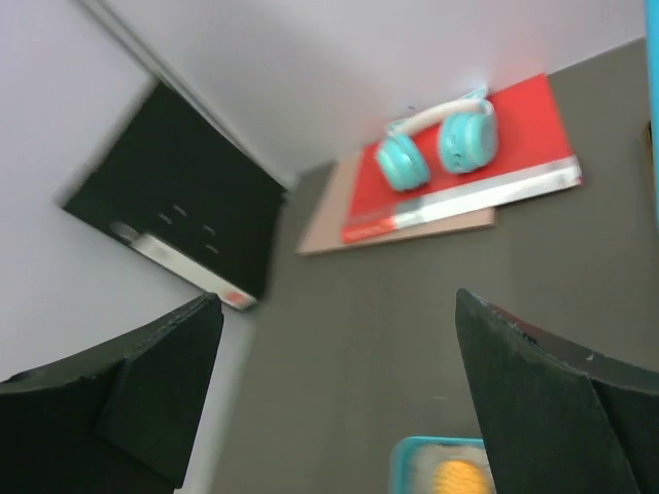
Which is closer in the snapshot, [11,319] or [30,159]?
[11,319]

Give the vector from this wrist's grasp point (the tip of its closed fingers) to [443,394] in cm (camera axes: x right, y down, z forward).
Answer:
(10.9, 13.0, 25.7)

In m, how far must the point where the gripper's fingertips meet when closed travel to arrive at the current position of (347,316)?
0.39

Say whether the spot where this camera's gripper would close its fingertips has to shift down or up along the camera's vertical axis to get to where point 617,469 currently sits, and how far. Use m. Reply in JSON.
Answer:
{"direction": "down", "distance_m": 0.017}

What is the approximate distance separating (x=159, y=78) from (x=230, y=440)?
0.60 meters

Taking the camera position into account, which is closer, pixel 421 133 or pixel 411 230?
pixel 411 230

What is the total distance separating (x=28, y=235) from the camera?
0.50 metres

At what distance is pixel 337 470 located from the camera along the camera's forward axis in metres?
0.41

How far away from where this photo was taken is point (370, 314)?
0.51 meters

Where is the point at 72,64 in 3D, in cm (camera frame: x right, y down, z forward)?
(-38.8, -27.2, 58.9)

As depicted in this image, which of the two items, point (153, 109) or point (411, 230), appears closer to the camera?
point (411, 230)

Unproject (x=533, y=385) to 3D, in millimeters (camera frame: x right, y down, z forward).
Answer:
(43, 30, 87)

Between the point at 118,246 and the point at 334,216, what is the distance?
1.099 ft

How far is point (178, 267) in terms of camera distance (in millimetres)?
612

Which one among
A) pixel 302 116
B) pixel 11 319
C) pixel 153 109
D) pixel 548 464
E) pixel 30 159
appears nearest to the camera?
pixel 548 464

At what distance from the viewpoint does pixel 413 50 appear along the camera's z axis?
608 mm

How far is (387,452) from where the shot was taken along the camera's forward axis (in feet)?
1.31

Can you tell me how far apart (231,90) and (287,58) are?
129 mm

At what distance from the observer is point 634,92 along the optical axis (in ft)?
1.67

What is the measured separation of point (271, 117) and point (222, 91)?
0.10 metres

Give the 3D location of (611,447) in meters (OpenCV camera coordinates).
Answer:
(0.043, 0.031, 0.063)

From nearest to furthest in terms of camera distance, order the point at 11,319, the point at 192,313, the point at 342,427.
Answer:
the point at 192,313 < the point at 342,427 < the point at 11,319

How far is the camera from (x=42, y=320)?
19.48 inches

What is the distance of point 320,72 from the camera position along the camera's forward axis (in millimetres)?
660

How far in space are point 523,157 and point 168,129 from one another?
0.55 metres

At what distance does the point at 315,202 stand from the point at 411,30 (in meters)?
0.32

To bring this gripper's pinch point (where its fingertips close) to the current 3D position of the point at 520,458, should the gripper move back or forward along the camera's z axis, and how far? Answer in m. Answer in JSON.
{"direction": "back", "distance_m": 0.055}
